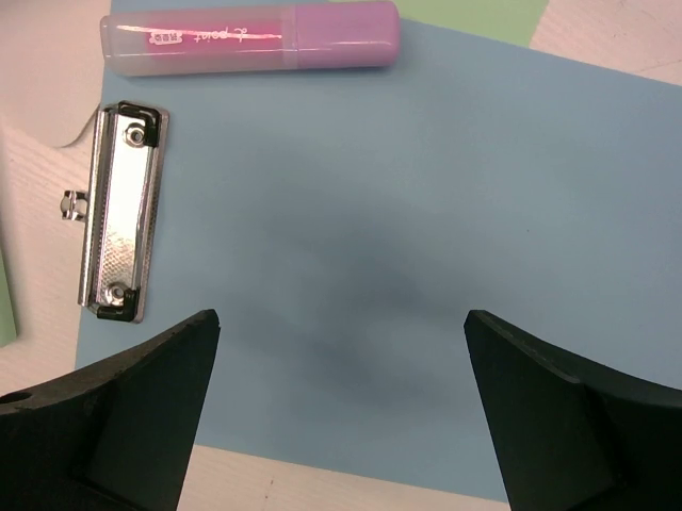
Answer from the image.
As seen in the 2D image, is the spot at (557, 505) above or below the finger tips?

below

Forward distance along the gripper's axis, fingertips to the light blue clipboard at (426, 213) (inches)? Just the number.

2.4

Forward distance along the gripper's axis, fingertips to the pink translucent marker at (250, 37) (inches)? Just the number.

3.7

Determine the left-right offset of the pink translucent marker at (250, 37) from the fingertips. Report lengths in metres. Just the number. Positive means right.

-0.035

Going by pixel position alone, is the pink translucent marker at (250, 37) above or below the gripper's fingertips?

above

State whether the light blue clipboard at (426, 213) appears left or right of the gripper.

right

